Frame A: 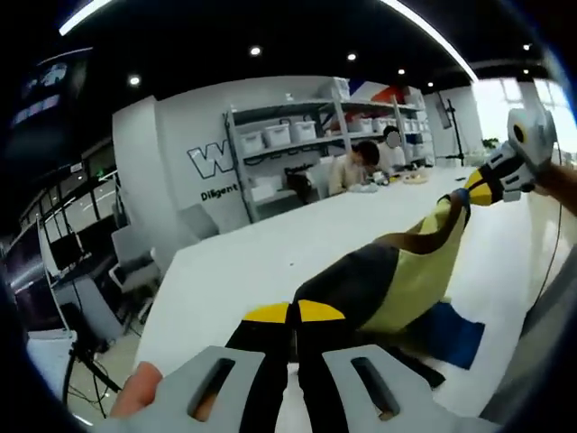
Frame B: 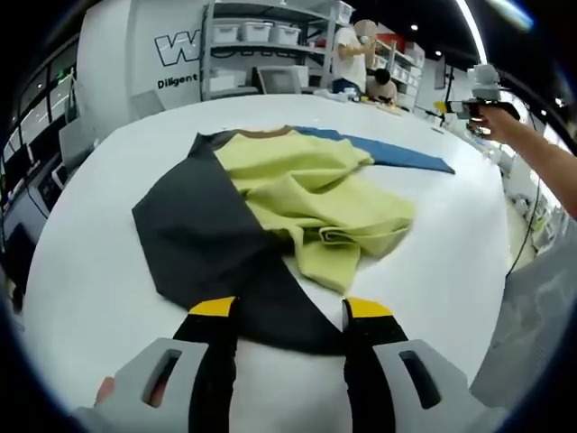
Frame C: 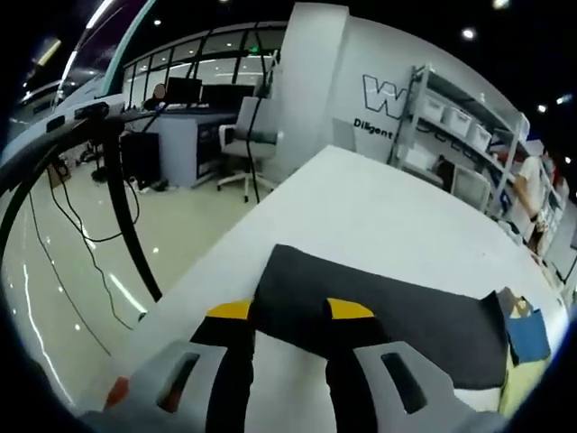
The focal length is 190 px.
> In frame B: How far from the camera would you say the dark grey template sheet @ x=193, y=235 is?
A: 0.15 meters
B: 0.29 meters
A
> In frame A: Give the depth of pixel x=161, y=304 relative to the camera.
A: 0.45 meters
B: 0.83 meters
A
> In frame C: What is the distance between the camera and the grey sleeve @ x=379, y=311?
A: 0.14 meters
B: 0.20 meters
A
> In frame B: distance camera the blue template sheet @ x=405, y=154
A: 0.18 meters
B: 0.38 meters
B
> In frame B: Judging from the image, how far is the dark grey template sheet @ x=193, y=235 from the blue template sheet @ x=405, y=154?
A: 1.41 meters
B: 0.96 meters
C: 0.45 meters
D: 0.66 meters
C
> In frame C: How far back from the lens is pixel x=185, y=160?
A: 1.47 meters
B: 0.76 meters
A
